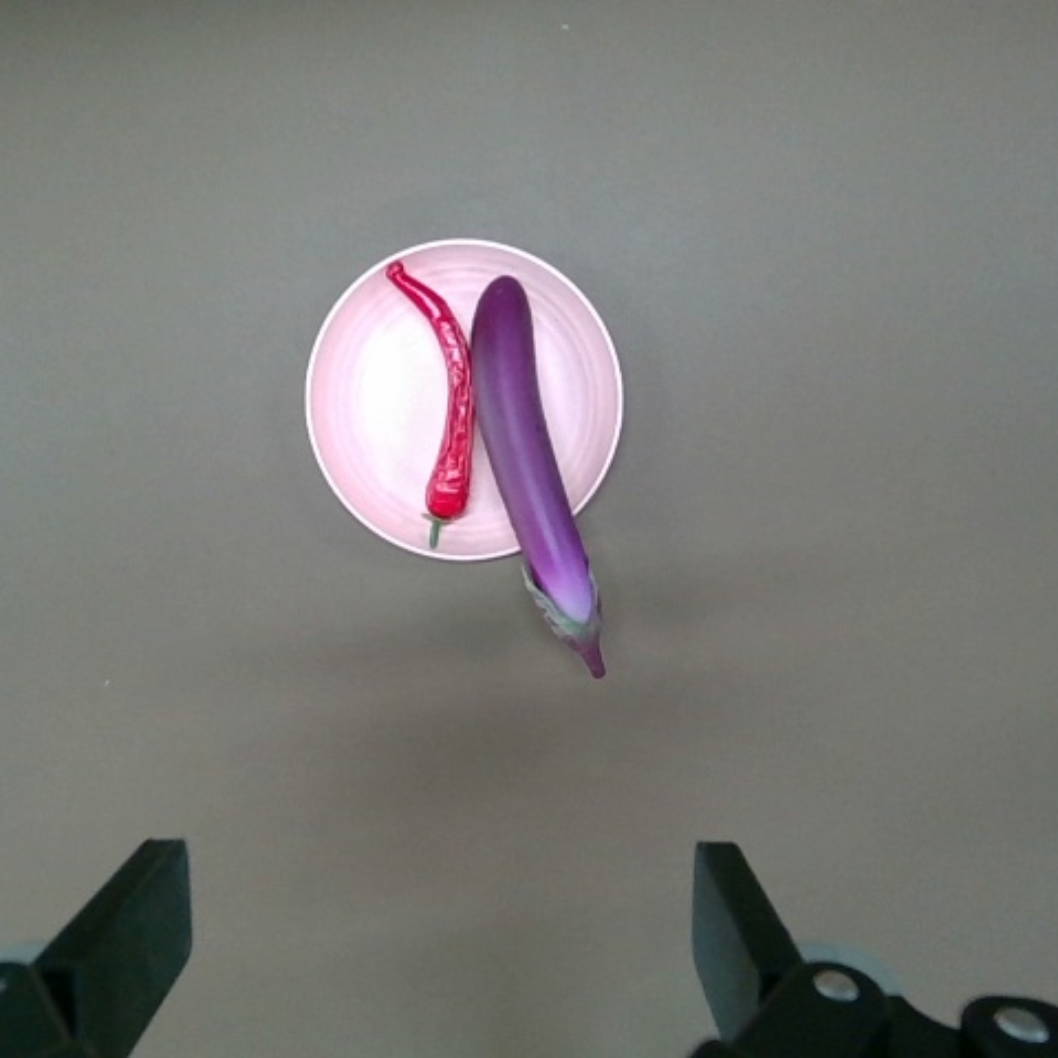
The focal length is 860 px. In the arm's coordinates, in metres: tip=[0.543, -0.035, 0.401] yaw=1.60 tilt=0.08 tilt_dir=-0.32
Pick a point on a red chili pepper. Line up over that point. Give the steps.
Red chili pepper: pixel (450, 483)
Going straight down, the gripper lands at: (498, 536)
Error right in the picture ≈ -0.029 m
Error up in the picture ≈ 0.036 m
Picture right, in the arm's axes = (cos(yaw), sin(yaw)) = (cos(1.60), sin(1.60)) = (-0.029, 1.000)
Picture up, in the arm's axes = (-sin(yaw), cos(yaw)) = (-1.000, -0.029)
Move = error right × picture right + error up × picture up = -0.029 × (-0.029, 1.000) + 0.036 × (-1.000, -0.029) = (-0.035, -0.030) m
Goal = tip + move = (0.543, -0.035) + (-0.035, -0.030) = (0.508, -0.065) m
Length of the move = √((-0.035)² + (-0.030)²) = 0.046 m
Lined up before the move (within 0.02 m)? 0.046 ≥ 0.02, so no
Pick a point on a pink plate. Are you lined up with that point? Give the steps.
Pink plate: pixel (375, 380)
Going straight down, the gripper lands at: (498, 536)
Error right in the picture ≈ -0.076 m
Error up in the picture ≈ 0.101 m
Picture right, in the arm's axes = (cos(yaw), sin(yaw)) = (cos(1.60), sin(1.60)) = (-0.029, 1.000)
Picture up, in the arm's axes = (-sin(yaw), cos(yaw)) = (-1.000, -0.029)
Move = error right × picture right + error up × picture up = -0.076 × (-0.029, 1.000) + 0.101 × (-1.000, -0.029) = (-0.099, -0.079) m
Goal = tip + move = (0.543, -0.035) + (-0.099, -0.079) = (0.444, -0.114) m
Length of the move = √((-0.099)² + (-0.079)²) = 0.127 m
Lined up (within 0.02 m)? 0.127 ≥ 0.02, so no
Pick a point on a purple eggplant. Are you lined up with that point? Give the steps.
Purple eggplant: pixel (503, 331)
Going straight down, the gripper lands at: (498, 536)
Error right in the picture ≈ 0.007 m
Error up in the picture ≈ 0.127 m
Picture right, in the arm's axes = (cos(yaw), sin(yaw)) = (cos(1.60), sin(1.60)) = (-0.029, 1.000)
Picture up, in the arm's axes = (-sin(yaw), cos(yaw)) = (-1.000, -0.029)
Move = error right × picture right + error up × picture up = 0.007 × (-0.029, 1.000) + 0.127 × (-1.000, -0.029) = (-0.127, 0.003) m
Goal = tip + move = (0.543, -0.035) + (-0.127, 0.003) = (0.416, -0.032) m
Length of the move = √((-0.127)² + 0.003²) = 0.127 m
Lined up (within 0.02 m)? 0.127 ≥ 0.02, so no
